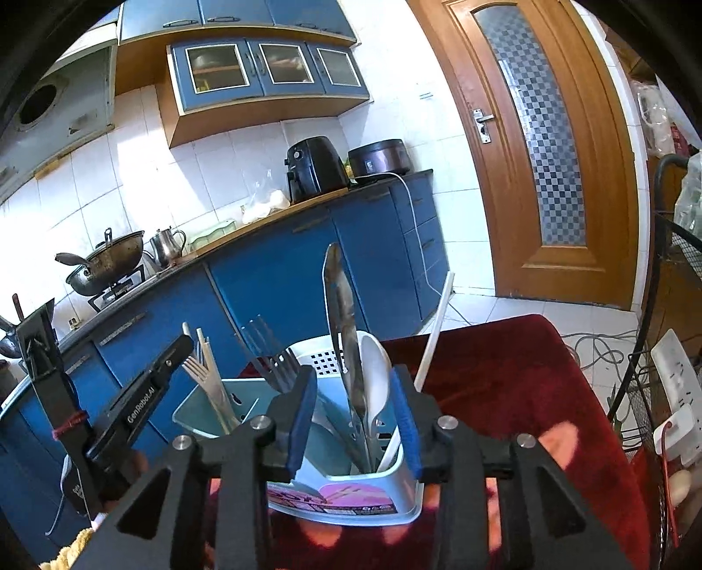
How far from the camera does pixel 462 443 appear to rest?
67 millimetres

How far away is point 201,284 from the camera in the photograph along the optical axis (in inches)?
24.75

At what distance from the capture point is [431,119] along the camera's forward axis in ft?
3.73

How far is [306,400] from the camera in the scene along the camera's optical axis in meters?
0.10

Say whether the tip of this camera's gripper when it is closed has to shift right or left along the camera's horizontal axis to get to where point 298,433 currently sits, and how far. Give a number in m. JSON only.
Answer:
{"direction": "left", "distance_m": 0.019}

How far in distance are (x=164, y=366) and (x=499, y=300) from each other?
1.58 meters

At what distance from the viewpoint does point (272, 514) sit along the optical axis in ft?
0.69

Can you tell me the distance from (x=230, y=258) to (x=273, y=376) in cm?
60.3

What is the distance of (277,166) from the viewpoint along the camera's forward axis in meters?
1.11

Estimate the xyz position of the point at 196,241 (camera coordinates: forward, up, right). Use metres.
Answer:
(0.948, 0.258, -0.634)

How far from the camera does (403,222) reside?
3.958 feet

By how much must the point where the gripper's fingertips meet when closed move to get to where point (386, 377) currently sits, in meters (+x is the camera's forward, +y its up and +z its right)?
(0.022, -0.006, 0.019)

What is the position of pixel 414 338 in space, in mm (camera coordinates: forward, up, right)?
(424, -55, 101)

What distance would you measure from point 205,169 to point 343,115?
0.99 metres

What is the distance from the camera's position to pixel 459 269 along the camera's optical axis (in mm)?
1531

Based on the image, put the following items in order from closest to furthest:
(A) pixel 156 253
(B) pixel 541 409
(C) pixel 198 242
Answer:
(B) pixel 541 409, (A) pixel 156 253, (C) pixel 198 242

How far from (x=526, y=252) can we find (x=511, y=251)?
8.2 cm

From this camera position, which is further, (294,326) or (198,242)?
(198,242)

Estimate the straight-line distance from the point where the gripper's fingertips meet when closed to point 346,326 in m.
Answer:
0.04

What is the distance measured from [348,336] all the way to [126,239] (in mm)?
811

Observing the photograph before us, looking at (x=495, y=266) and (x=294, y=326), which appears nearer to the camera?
(x=294, y=326)

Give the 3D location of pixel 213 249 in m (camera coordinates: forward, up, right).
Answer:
(0.617, 0.142, -0.356)

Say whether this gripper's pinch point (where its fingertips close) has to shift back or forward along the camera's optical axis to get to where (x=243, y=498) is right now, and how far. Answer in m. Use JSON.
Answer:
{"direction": "back", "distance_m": 0.081}

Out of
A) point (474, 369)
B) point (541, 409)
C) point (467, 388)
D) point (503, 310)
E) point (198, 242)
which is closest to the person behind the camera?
point (541, 409)

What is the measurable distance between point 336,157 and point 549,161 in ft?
3.32

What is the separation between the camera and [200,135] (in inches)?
35.43

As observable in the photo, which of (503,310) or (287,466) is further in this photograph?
(503,310)
